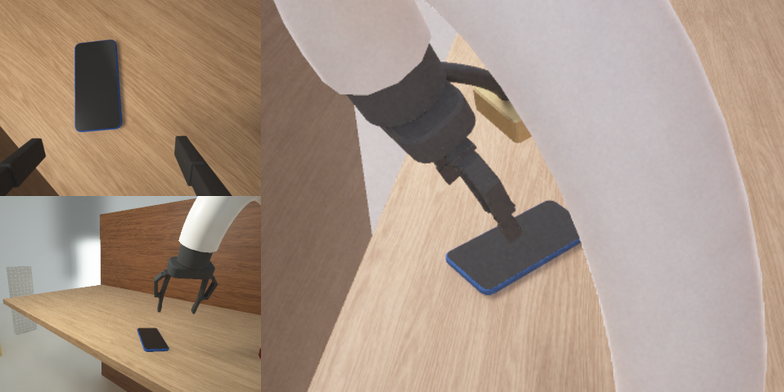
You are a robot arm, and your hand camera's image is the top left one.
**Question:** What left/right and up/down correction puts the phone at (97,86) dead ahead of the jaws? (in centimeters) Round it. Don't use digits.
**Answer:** four centimetres to the left, then one centimetre up

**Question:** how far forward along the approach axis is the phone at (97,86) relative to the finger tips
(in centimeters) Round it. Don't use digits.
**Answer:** fourteen centimetres

